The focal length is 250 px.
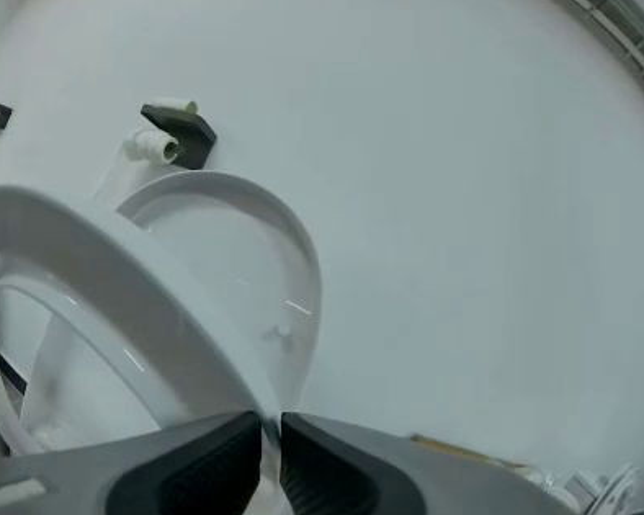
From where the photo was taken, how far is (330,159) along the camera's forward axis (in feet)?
1.720

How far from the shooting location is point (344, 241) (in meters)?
0.516

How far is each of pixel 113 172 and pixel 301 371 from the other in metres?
0.669

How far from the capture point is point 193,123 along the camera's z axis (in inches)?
16.92

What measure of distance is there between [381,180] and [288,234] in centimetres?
29.3

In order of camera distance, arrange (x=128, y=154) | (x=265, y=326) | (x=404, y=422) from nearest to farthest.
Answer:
(x=265, y=326)
(x=128, y=154)
(x=404, y=422)

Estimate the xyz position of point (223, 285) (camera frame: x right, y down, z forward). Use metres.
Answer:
(-0.129, 0.035, 0.305)

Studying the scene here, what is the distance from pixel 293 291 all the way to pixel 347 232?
23.8cm

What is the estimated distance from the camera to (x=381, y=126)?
21.02 inches

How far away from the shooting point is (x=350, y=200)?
0.521m

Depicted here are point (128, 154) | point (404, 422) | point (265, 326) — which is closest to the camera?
point (265, 326)

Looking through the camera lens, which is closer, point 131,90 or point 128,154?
point 128,154

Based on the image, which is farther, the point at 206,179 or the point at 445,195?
the point at 445,195

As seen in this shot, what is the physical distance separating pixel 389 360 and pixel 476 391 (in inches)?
9.93

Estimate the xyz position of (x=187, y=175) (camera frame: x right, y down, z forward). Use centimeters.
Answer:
(-17.5, -11.5, 29.5)

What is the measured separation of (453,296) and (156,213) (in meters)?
0.585

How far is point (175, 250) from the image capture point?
30.0 cm

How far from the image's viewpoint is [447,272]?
1.719 feet

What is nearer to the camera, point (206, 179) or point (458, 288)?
point (206, 179)

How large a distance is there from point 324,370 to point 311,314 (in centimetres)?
26.4

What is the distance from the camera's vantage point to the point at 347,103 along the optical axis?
533 millimetres

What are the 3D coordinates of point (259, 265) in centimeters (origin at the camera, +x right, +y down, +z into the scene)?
(-8.3, 1.0, 31.9)

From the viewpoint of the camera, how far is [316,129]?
0.527 m
